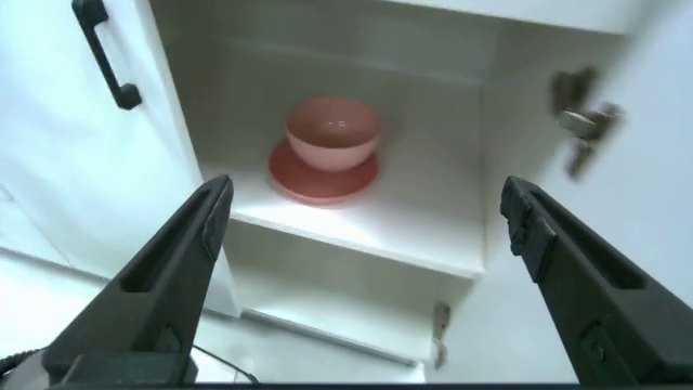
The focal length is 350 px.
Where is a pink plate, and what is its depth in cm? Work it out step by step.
Location: (318, 187)
Endpoints: (269, 167), (369, 183)
Size in the image = sqrt((369 - 269)**2 + (183 - 167)**2) = 101 px
True size ~ 14.8 cm
Distance = focal length * true size / size in the image = 350 * 14.8 / 101 = 51.3 cm
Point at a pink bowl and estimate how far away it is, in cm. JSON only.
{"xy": [332, 124], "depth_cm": 56.1}
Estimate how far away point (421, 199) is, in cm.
50.7
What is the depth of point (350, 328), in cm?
66.9
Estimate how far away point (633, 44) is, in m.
0.232
